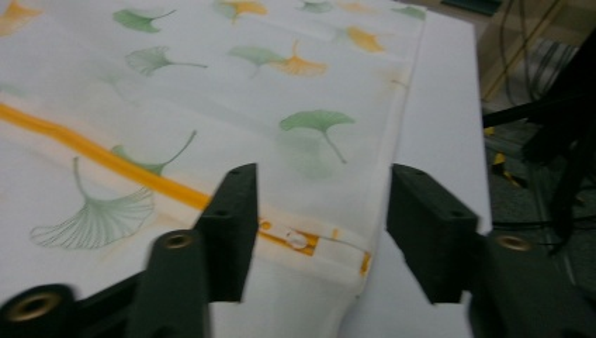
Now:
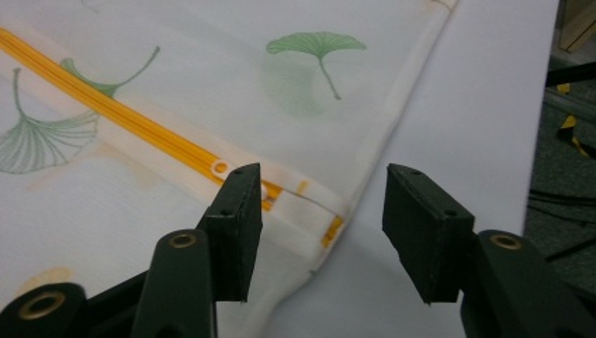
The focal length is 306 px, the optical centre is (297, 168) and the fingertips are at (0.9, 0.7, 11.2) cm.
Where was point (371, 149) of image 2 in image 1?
[377, 199]
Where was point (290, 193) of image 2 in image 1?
[326, 239]
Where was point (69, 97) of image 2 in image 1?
[123, 178]
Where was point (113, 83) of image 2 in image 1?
[159, 163]
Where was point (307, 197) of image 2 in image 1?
[340, 241]
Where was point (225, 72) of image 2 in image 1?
[251, 148]
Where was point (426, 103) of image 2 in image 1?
[406, 160]
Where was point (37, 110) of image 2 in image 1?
[98, 191]
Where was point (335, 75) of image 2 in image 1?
[338, 144]
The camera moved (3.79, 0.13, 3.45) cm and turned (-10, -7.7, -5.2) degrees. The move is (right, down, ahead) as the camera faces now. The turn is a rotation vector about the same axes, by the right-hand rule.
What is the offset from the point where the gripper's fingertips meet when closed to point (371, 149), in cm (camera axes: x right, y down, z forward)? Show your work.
Same point in image 1: (377, 199)
Lens distortion: small
Corrected for the turn = (377, 199) rotated by (10, 7.7, 5.2) degrees = (422, 155)
Parallax in x = 422 - 371 = 51 px
Pixels from centre = 422 - 297 = 125 px
Depth = (focal length * move right - pixels from centre * move ahead) / parallax = (306 * 3.79 - 125 * 3.45) / 51 = (1159.74 - 431.25) / 51 = 728.49 / 51 = 14.3 cm
Right of the camera = (x - centre x) * depth / focal length = (371 - 297) * 14.3 / 306 = 3.5 cm
Down from the camera = (y - centre y) * depth / focal length = (149 - 168) * 14.3 / 306 = -0.9 cm
Offset = (right, down, depth) - fingertips = (3.5, -0.9, 14.3) - (0.9, 0.7, 11.2) = (2.6, -1.6, 3.1) cm
Would closing now pinch that exact spot? no
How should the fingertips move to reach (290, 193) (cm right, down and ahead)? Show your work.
Same point in image 1: (326, 239)
Lens distortion: small
Corrected for the turn = (326, 239) rotated by (10, 7.7, 5.2) degrees = (363, 189)
Parallax in x = 363 - 290 = 73 px
Pixels from centre = 363 - 297 = 66 px
Depth = (focal length * move right - pixels from centre * move ahead) / parallax = (306 * 3.79 - 66 * 3.45) / 73 = (1159.74 - 227.7) / 73 = 932.04 / 73 = 12.8 cm
Right of the camera = (x - centre x) * depth / focal length = (290 - 297) * 12.8 / 306 = -0.3 cm
Down from the camera = (y - centre y) * depth / focal length = (193 - 168) * 12.8 / 306 = 1.0 cm
Offset = (right, down, depth) - fingertips = (-0.3, 1.0, 12.8) - (0.9, 0.7, 11.2) = (-1.2, 0.3, 1.6) cm
Would closing now pinch that exact spot? maybe
